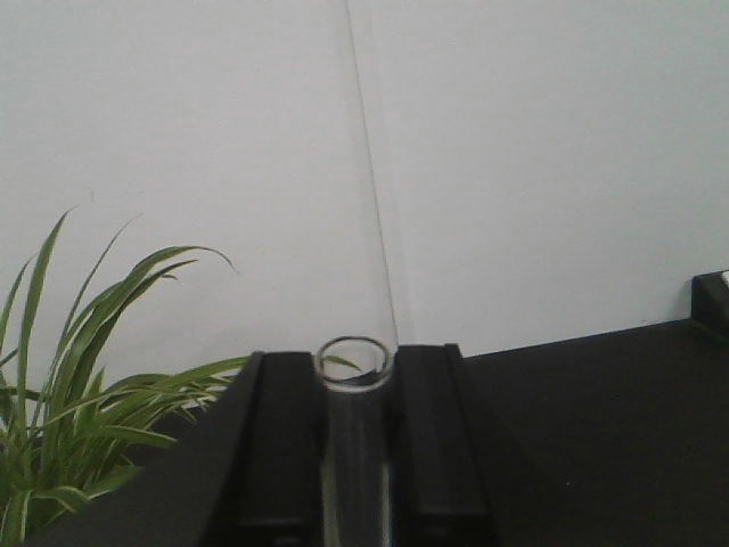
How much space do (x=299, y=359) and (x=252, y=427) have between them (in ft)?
0.07

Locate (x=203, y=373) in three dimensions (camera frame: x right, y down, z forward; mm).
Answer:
(-116, 95, 428)

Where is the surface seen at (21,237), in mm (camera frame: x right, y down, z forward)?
(-435, -15, 733)

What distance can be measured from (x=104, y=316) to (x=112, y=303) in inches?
0.57

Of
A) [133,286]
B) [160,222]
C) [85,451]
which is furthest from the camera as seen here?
[160,222]

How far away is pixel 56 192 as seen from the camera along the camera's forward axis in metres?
0.72

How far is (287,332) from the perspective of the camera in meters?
0.81

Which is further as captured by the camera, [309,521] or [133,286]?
[133,286]

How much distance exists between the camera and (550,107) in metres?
0.75

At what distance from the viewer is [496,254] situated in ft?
2.63

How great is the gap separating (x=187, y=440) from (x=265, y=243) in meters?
0.69

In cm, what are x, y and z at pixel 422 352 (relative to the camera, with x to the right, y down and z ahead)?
(1.3, 2.0, 11.0)

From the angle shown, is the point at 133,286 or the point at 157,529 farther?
the point at 133,286

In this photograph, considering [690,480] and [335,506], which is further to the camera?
[690,480]

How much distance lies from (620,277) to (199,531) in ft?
2.86

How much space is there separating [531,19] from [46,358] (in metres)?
0.79

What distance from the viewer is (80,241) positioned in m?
0.74

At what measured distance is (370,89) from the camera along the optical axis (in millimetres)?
722

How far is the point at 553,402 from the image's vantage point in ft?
2.33

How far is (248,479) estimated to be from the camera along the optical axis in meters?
0.08

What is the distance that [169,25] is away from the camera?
2.241ft

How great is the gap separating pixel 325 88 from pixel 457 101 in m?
0.17

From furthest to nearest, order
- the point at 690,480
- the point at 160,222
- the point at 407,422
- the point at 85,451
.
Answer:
the point at 160,222
the point at 690,480
the point at 85,451
the point at 407,422
